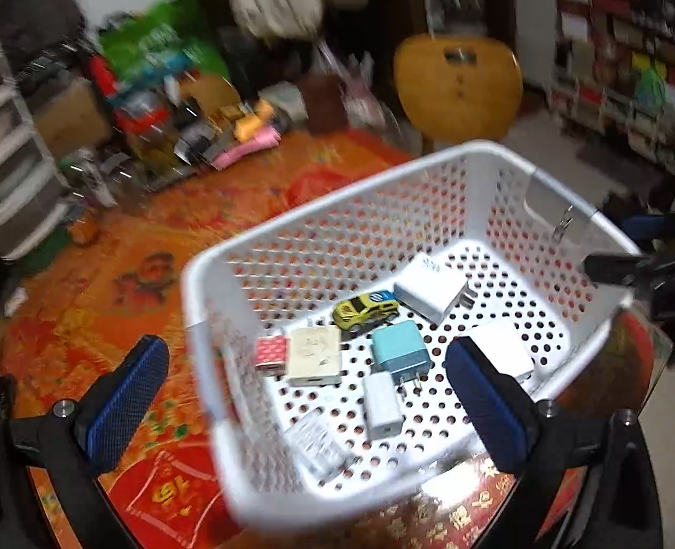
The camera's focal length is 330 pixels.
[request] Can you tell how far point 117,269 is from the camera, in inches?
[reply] ~18.0 inches
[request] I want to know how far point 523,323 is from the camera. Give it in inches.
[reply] ~11.2 inches
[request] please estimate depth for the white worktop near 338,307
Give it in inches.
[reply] I can't tell, because I don't see any white worktop.
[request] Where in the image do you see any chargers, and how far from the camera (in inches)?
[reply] 395,346, 10.6 inches
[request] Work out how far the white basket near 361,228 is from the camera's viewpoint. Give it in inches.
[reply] ~11.9 inches
